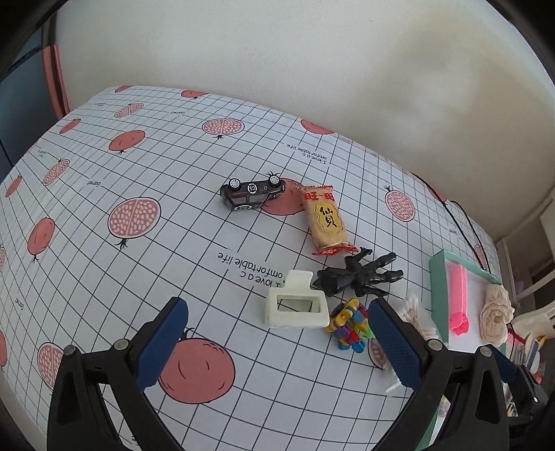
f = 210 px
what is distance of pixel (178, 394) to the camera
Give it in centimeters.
About 13.3 centimeters from the camera.
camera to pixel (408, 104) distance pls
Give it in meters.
About 0.315 meters from the camera.
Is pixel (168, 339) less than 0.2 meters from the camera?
yes
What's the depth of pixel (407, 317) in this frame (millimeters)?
The depth is 177 millimeters.
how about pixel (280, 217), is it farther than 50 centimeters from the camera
no
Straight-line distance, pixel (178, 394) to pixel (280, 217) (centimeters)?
Approximately 21.5 centimeters.
